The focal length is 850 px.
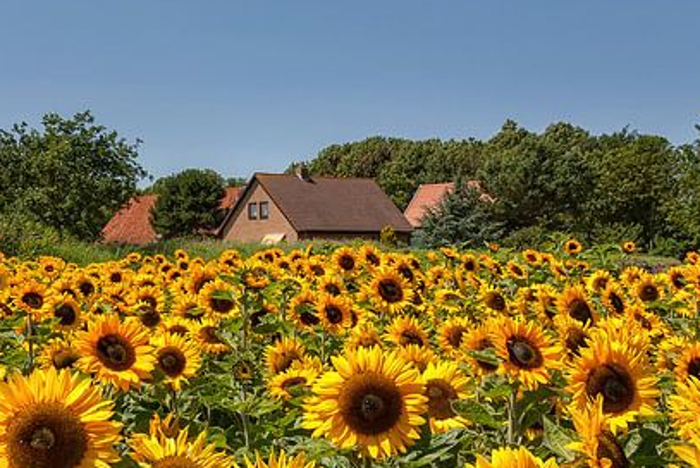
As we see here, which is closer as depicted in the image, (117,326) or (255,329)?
(117,326)

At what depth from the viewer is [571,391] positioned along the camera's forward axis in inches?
138

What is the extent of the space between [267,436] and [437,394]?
1.02 meters

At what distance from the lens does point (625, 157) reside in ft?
253

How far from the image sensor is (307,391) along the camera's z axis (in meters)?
3.96

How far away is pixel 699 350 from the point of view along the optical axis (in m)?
4.26

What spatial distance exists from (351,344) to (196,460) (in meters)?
1.87

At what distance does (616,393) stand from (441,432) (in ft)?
2.17

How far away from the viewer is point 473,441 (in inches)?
141

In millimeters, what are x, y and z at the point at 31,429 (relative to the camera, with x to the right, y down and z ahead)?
(-806, 498, 2055)

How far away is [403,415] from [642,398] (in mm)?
975

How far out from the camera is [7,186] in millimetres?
52789

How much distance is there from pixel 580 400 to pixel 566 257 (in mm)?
7197

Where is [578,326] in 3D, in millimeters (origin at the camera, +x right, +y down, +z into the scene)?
(1192, 493, 4764)

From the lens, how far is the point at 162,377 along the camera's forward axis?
3964 mm

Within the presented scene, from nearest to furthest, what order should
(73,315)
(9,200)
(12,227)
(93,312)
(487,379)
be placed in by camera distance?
(487,379) → (73,315) → (93,312) → (12,227) → (9,200)

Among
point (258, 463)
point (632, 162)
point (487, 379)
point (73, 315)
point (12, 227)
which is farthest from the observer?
point (632, 162)

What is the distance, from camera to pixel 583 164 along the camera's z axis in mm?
69933

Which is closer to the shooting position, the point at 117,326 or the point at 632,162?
the point at 117,326

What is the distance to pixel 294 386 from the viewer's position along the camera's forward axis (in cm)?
424

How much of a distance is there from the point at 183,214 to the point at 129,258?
66826 mm

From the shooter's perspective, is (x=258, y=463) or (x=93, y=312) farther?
(x=93, y=312)

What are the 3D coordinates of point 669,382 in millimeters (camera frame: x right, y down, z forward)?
(1398, 665, 4047)
